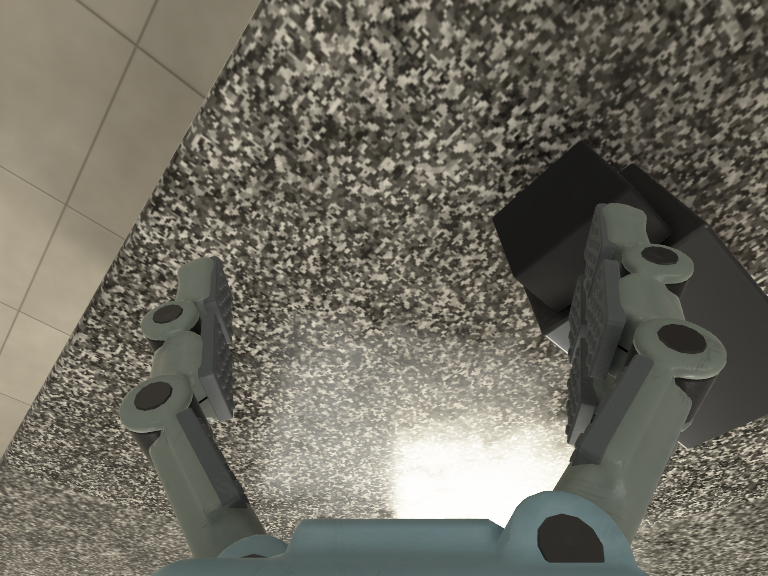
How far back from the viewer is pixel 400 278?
0.302 metres

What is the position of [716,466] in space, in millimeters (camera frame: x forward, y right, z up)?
(425, 328, -176)

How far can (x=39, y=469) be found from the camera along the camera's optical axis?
0.465 m

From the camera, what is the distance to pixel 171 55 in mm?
943

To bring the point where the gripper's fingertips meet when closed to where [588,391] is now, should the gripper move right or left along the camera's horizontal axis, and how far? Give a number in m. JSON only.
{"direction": "right", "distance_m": 0.045}

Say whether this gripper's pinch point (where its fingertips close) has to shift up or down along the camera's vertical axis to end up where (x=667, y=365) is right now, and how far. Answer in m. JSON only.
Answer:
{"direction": "down", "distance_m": 0.019}

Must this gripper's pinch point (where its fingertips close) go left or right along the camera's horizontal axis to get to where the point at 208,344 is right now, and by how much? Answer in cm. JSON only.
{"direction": "left", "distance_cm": 4.9}

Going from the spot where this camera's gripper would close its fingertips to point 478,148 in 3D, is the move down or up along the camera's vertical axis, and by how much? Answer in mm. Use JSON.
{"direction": "up", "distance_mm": 74}

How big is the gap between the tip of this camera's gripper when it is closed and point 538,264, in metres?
0.066

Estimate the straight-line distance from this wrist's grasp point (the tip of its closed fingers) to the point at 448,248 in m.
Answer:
0.147

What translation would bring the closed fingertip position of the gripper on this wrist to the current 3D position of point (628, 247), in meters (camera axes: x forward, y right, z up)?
(-0.036, 0.057, 0.005)

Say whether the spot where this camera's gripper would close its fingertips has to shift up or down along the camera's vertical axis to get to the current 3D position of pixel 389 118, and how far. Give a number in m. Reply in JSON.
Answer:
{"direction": "up", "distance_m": 0.088}

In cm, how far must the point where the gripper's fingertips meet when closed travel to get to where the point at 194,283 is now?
6.4

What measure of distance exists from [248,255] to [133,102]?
956 mm

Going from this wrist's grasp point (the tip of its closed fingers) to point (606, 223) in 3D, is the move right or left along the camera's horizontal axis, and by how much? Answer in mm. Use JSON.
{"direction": "right", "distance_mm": 56}

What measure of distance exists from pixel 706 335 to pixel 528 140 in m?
0.187

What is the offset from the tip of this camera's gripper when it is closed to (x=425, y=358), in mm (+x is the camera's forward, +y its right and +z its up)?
(202, 28, -63)

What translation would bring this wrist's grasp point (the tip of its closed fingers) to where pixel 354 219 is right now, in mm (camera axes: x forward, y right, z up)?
(130, -24, 38)

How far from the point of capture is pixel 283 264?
0.976 feet
